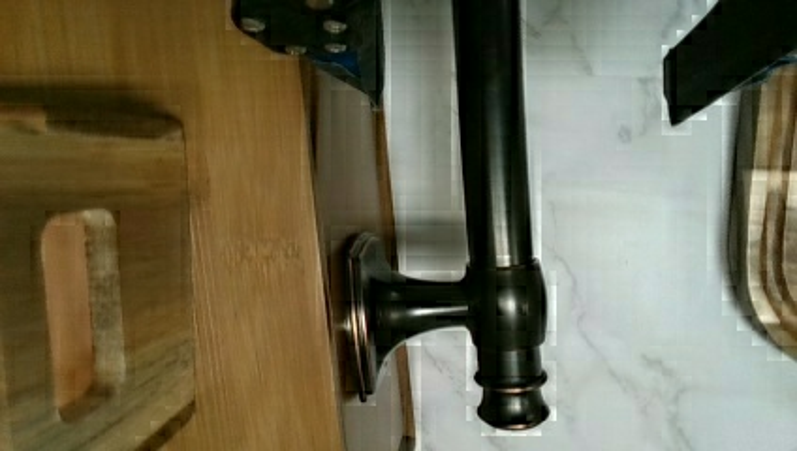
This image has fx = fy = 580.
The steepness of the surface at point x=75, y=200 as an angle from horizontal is 89°.
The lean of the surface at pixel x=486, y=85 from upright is 84°.
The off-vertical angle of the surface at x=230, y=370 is 89°.
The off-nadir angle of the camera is 12°.
